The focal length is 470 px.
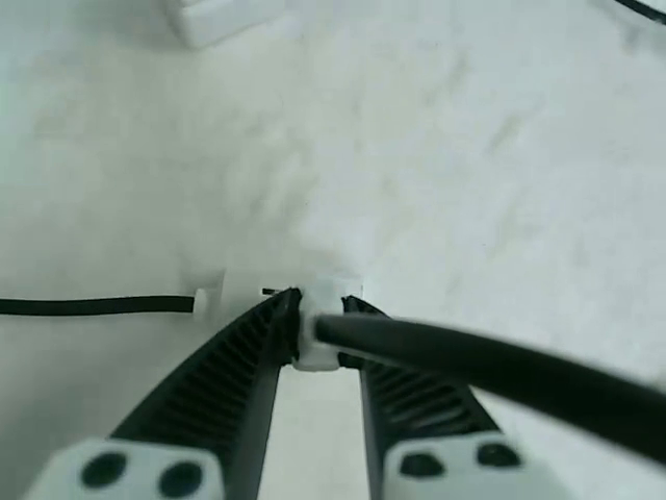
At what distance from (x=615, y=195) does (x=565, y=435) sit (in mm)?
102

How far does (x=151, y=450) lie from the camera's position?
0.252 feet

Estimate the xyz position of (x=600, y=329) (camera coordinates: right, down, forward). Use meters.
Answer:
(0.104, 0.032, 0.189)

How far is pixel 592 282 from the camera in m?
0.192

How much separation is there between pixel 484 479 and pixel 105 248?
0.473 ft

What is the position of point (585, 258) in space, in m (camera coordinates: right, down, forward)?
(0.100, 0.004, 0.194)

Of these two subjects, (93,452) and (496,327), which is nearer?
(93,452)

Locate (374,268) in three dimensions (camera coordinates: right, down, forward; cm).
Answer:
(1.3, 0.7, 17.9)

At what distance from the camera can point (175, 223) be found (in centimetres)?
17.0

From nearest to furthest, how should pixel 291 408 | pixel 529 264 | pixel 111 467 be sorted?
pixel 111 467, pixel 291 408, pixel 529 264

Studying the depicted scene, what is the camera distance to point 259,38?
7.47 inches

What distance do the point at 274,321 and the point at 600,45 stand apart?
20.1 cm

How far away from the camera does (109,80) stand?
6.95 inches

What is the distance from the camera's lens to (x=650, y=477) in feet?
0.590

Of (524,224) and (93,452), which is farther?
(524,224)

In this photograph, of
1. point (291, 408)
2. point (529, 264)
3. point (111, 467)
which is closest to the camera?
point (111, 467)

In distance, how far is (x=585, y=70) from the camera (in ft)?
0.696

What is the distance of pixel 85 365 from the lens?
15.7cm

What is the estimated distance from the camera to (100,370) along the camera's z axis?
0.516 ft

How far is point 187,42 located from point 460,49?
0.113 metres

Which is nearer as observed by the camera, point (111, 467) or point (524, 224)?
point (111, 467)

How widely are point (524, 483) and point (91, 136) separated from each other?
0.568 ft

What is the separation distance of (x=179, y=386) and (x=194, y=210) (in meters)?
0.091
